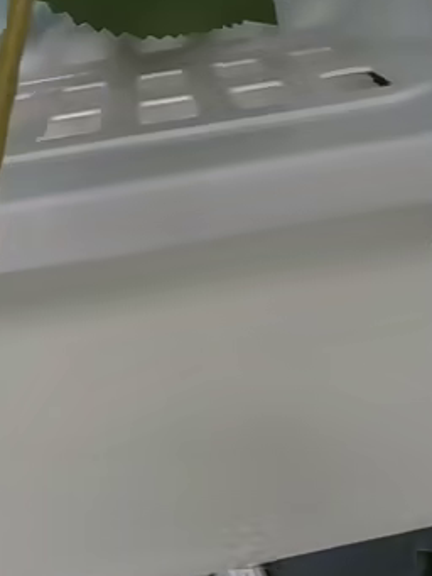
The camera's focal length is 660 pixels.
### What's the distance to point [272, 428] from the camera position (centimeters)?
30.2

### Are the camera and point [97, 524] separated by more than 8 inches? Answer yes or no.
yes

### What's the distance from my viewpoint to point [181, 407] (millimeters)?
293

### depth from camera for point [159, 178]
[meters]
0.130

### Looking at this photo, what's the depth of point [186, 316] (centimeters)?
27.6

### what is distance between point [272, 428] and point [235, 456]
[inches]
0.9

